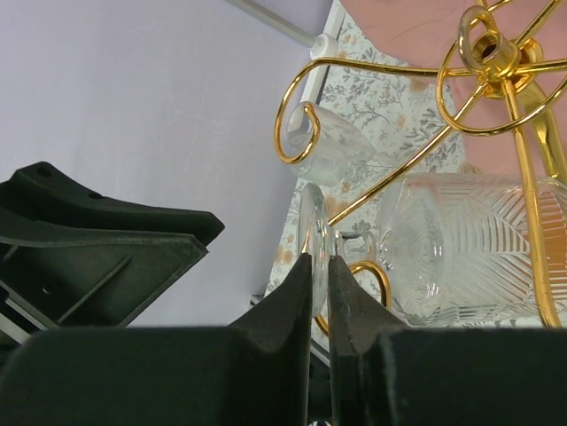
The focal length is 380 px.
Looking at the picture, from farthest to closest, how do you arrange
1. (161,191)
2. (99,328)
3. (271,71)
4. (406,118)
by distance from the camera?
(271,71) > (161,191) > (406,118) > (99,328)

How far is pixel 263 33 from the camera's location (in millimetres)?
732

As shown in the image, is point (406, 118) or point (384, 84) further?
point (384, 84)

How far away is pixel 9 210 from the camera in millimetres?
202

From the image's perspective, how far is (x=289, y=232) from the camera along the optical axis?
2.570 feet

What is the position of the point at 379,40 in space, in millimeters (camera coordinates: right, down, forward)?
(136, -242, 528)

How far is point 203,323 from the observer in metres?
0.810

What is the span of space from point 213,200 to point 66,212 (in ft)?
1.745

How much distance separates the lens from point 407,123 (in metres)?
0.577

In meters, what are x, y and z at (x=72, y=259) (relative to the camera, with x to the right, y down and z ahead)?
(-0.103, 0.023, 0.198)

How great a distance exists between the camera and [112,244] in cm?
19.3

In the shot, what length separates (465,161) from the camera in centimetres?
48.3

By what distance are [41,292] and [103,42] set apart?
527mm

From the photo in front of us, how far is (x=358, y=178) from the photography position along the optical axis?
0.644 metres

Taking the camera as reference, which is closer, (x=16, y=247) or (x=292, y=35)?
(x=16, y=247)

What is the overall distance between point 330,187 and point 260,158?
17.3 cm

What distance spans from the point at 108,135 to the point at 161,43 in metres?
0.172
